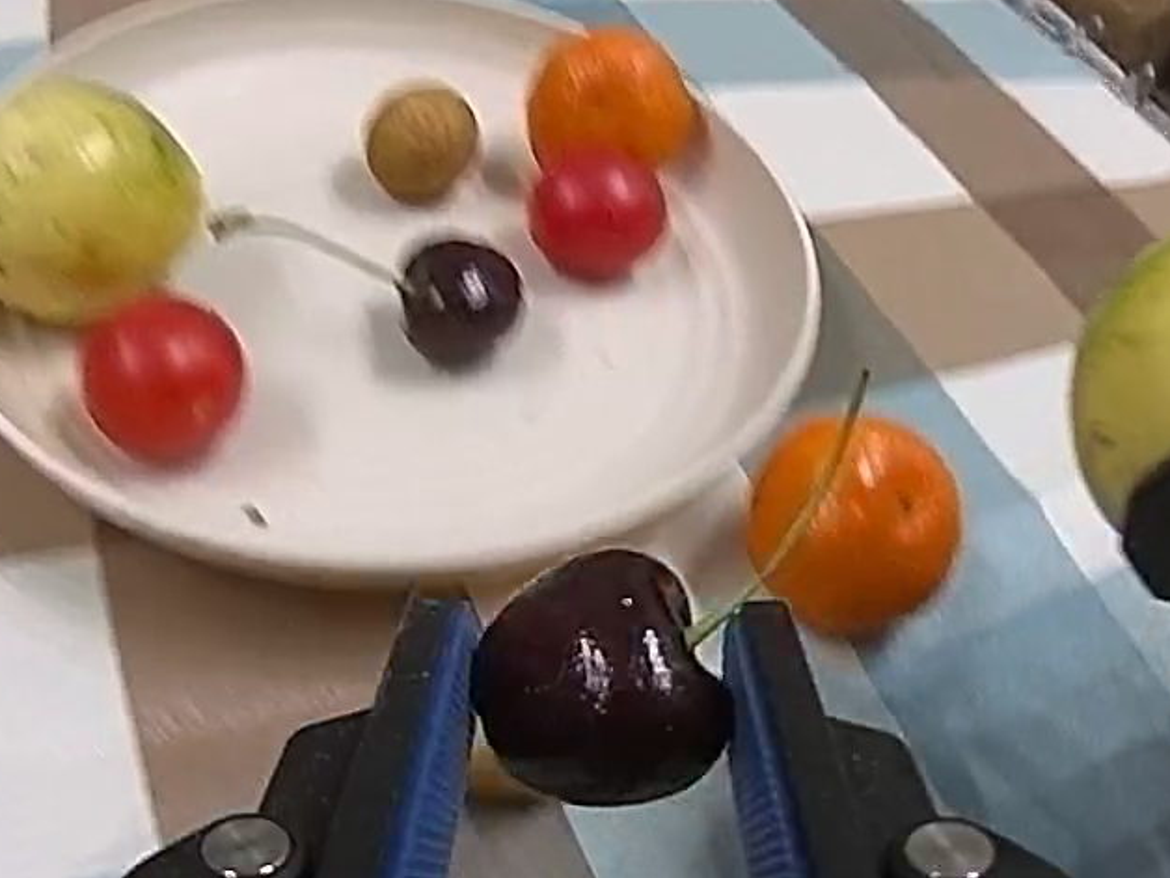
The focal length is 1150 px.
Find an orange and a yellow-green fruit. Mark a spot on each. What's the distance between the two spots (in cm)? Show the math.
Orange: pixel (602, 86), depth ≈ 28.0 cm
Yellow-green fruit: pixel (73, 204), depth ≈ 20.5 cm
Gap across the image ≈ 10.9 cm
Depth gap = 28.0 − 20.5 = 7.5 cm
Total distance = √(gap across the image² + depth gap²) = √(10.9² + 7.5²) = 13.2 cm
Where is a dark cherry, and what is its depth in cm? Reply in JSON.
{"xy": [591, 692], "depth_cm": 11.3}
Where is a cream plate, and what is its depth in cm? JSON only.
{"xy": [364, 465], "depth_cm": 22.4}
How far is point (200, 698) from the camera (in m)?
0.182
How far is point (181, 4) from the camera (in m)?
0.293
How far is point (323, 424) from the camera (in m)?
0.230
